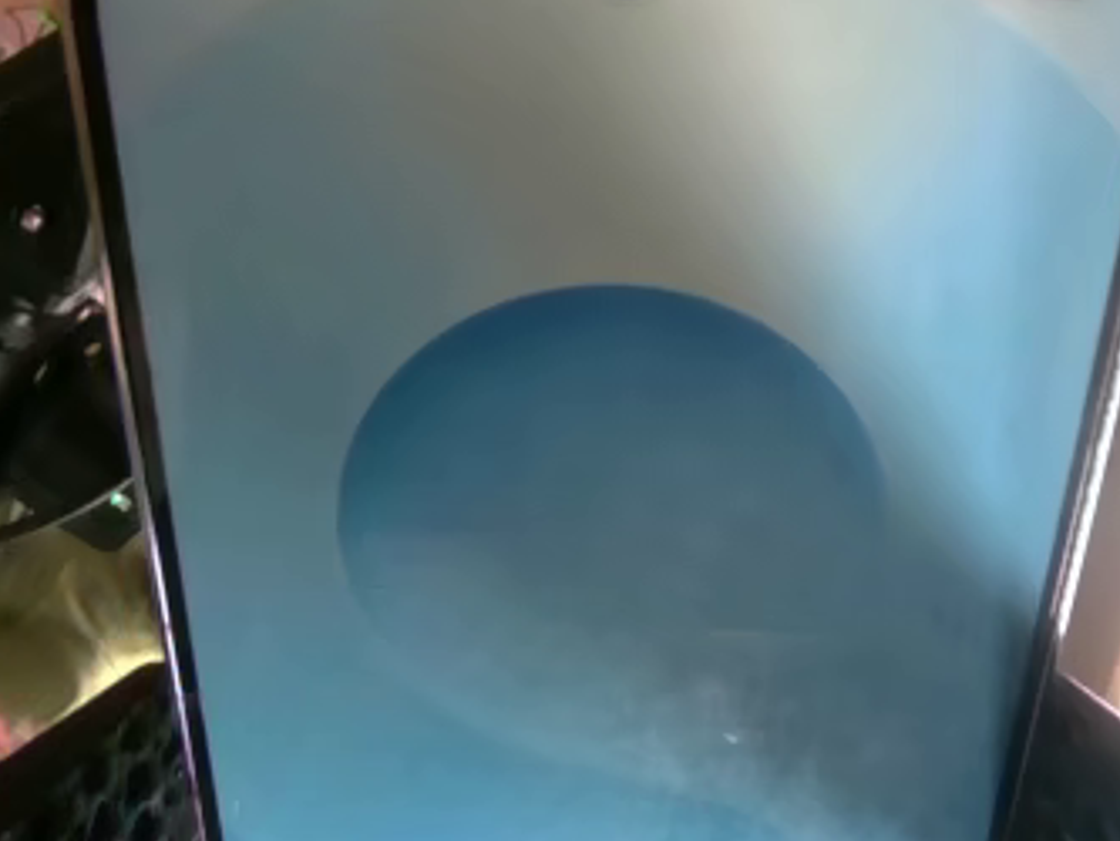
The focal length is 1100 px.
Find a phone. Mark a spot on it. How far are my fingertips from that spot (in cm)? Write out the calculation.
Where the fingertips would meet: at (593, 719), depth ≈ 9.5 cm
Phone: at (627, 173), depth ≈ 7.2 cm
Forward = object depth − fingertip depth = 7.2 − 9.5 = -2.3 cm
Right of the fingertips ≈ 0.2 cm
Down from the fingertips ≈ -4.4 cm
Total distance = √(forward² + right² + down²) = √((-2.3)² + 0.2² + (-4.4)²) = 5.0 cm
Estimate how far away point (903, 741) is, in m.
0.09
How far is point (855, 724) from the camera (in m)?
0.09
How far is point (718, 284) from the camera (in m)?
0.07
